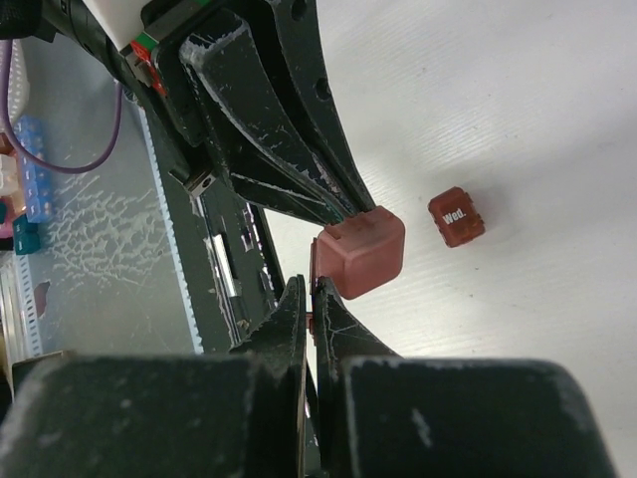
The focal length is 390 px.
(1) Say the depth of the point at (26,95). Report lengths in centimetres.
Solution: 60.1
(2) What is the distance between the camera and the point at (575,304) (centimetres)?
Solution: 25.8
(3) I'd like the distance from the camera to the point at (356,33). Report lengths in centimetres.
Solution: 34.5
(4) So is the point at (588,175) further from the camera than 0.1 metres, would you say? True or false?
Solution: true
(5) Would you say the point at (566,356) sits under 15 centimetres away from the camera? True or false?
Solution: false
